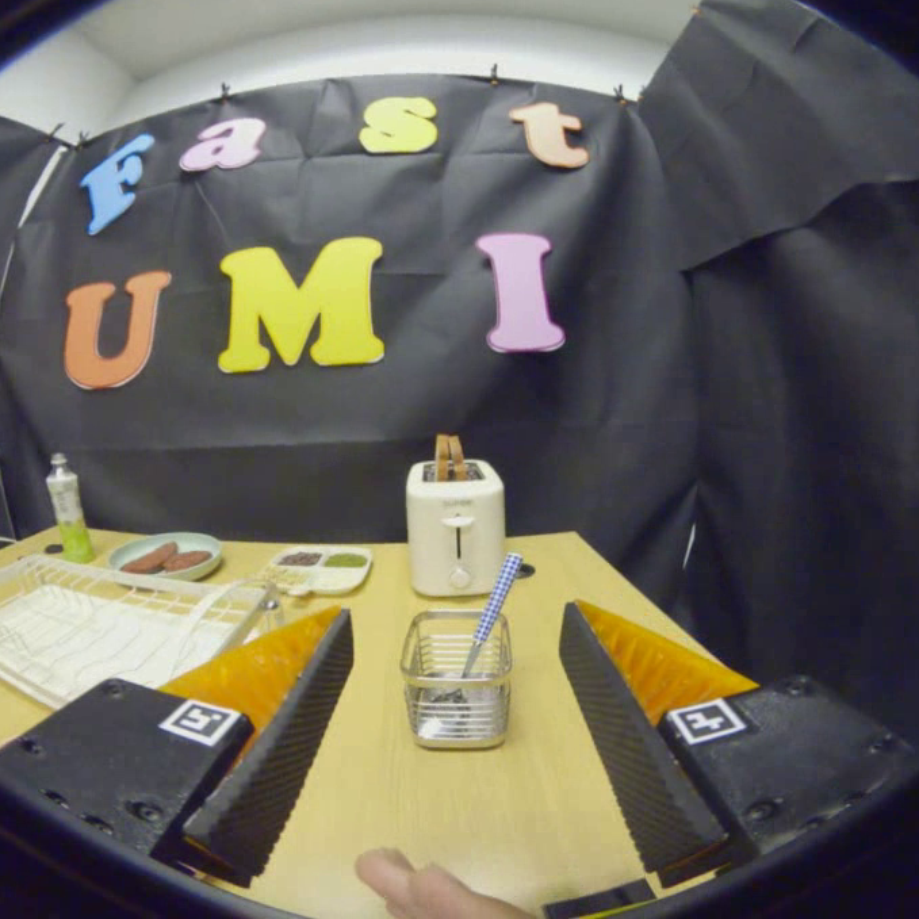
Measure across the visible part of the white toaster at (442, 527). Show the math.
Real size ~ 11.4 cm
Edges: (408, 529), (504, 526)
Apparent size = sqrt((504 - 408)**2 + (529 - 526)**2) = 96 px
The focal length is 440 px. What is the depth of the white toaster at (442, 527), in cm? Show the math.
Depth = focal length * real size / apparent size = 440 * 11.4 / 96 = 52.2 cm
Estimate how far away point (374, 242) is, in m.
0.798
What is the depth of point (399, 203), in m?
0.797
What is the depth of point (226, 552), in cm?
65.0
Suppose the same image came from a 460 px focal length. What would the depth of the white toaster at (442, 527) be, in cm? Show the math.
Depth = focal length * real size / apparent size = 460 * 11.4 / 96 = 54.6 cm
